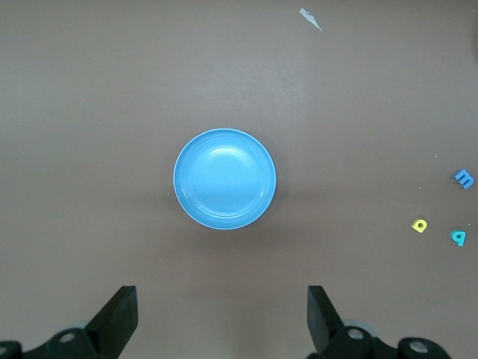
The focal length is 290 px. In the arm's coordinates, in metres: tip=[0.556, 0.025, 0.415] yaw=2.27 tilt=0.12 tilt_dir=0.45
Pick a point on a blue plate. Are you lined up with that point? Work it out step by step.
Blue plate: pixel (225, 177)
Going straight down, the gripper lands at: (241, 172)
Gap right in the picture ≈ -0.033 m
Gap up in the picture ≈ -0.010 m
Picture right, in the arm's axes = (cos(yaw), sin(yaw)) = (cos(2.27), sin(2.27)) = (-0.644, 0.765)
Picture up, in the arm's axes = (-sin(yaw), cos(yaw)) = (-0.765, -0.644)
Move = gap right × picture right + gap up × picture up = -0.033 × (-0.644, 0.765) + (-0.010) × (-0.765, -0.644) = (0.029, -0.019) m
Target = tip + move = (0.556, 0.025) + (0.029, -0.019) = (0.585, 0.006) m
Distance to move = √(0.029² + (-0.019)²) = 0.035 m
Lined up (within 0.02 m)? 0.035 ≥ 0.02, so no
